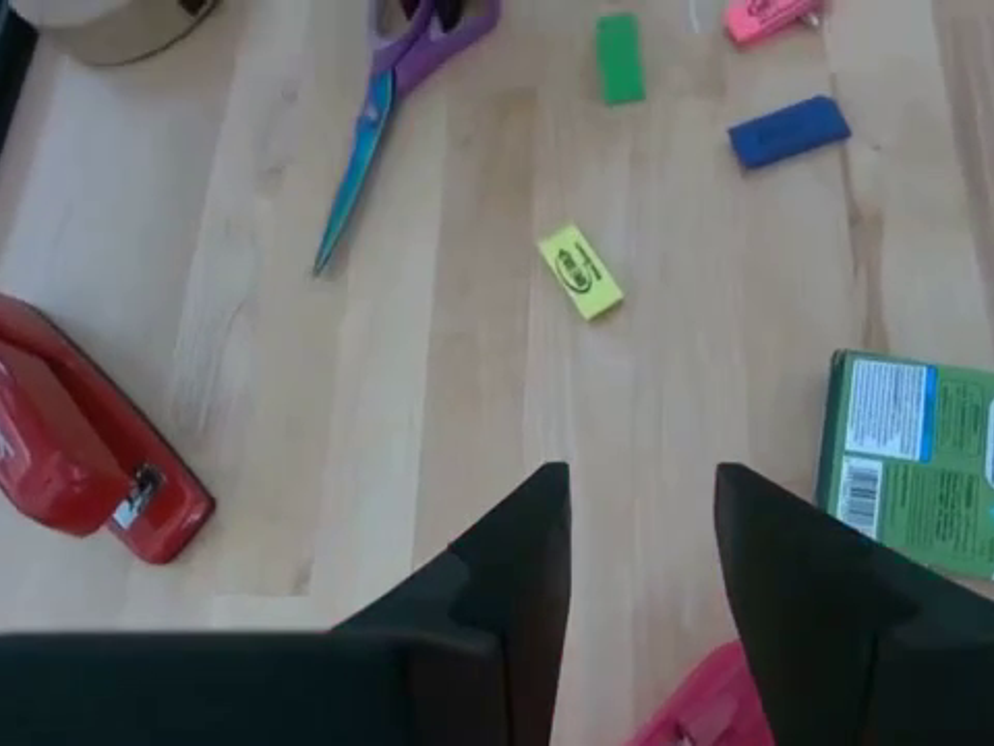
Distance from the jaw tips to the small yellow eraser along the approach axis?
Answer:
0.197 m
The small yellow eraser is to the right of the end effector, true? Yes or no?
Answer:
no
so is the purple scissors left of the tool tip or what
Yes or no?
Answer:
yes
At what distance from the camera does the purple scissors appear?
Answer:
0.355 m
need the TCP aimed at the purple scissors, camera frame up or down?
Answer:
up
